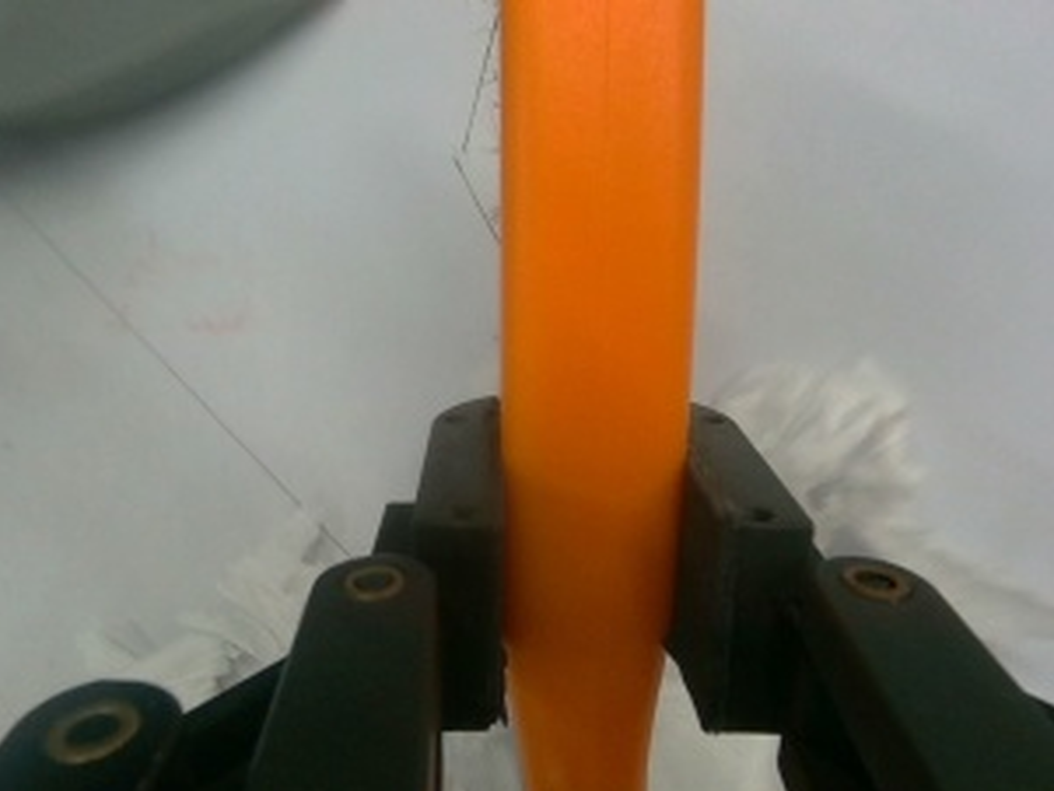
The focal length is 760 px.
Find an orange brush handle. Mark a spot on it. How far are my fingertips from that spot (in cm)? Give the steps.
Where the fingertips would meet: pixel (570, 463), depth ≈ 11.2 cm
Orange brush handle: pixel (600, 57), depth ≈ 7.8 cm
Forward = object depth − fingertip depth = 7.8 − 11.2 = -3.4 cm
Right of the fingertips ≈ 0.0 cm
Down from the fingertips ≈ -4.4 cm
Distance = √(forward² + right² + down²) = √((-3.4)² + 0.0² + (-4.4)²) = 5.6 cm
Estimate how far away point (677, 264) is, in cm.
8.3
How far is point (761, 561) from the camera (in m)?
0.075
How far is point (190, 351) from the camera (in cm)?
22.7
